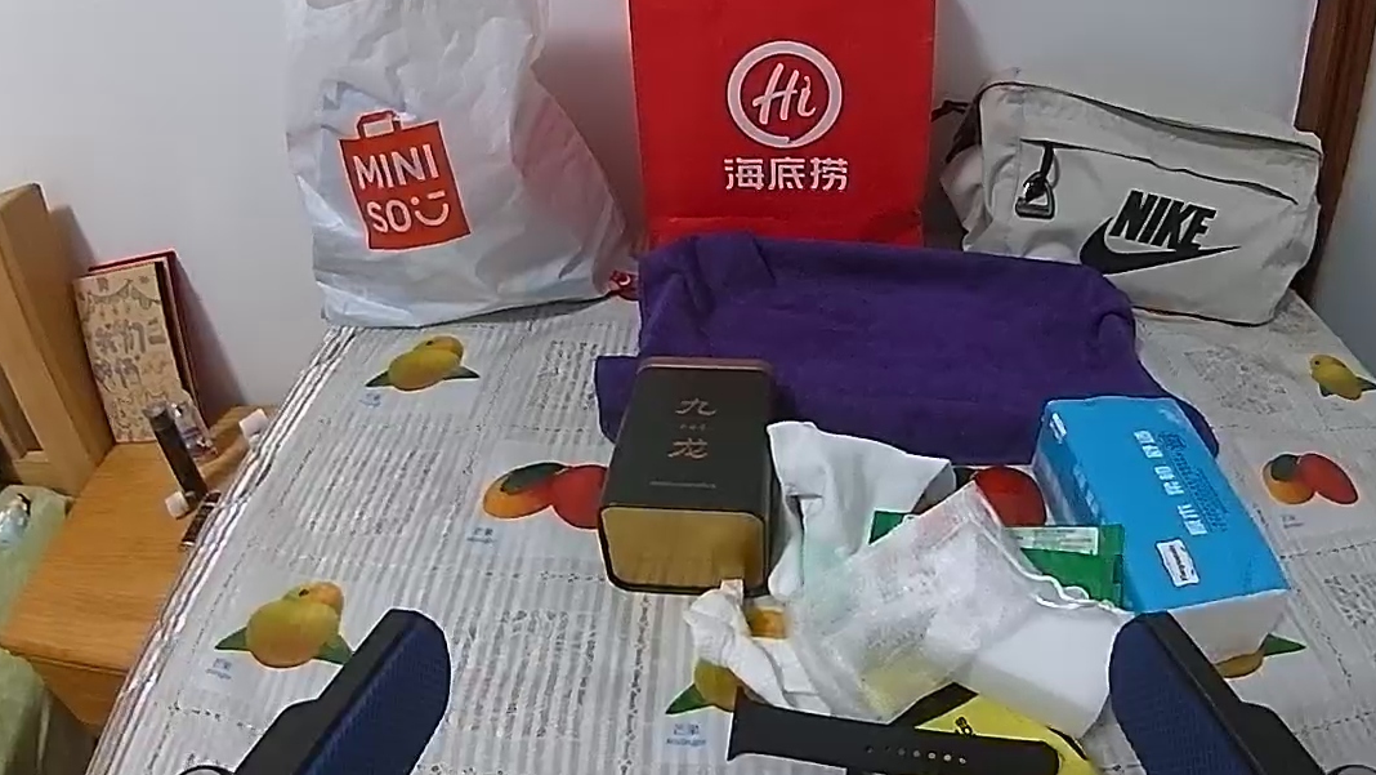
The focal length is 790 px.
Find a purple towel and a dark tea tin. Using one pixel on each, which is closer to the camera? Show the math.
Purple towel: at (871, 342), depth ≈ 56.7 cm
Dark tea tin: at (687, 475), depth ≈ 37.0 cm
Comparison: 37.0 < 56.7
Answer: dark tea tin
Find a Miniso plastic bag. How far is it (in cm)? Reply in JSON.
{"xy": [419, 125], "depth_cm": 46.2}
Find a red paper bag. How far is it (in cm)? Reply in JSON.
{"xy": [785, 89], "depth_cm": 55.9}
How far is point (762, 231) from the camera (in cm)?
63.1
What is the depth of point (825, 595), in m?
0.352
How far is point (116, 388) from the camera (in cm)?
68.4
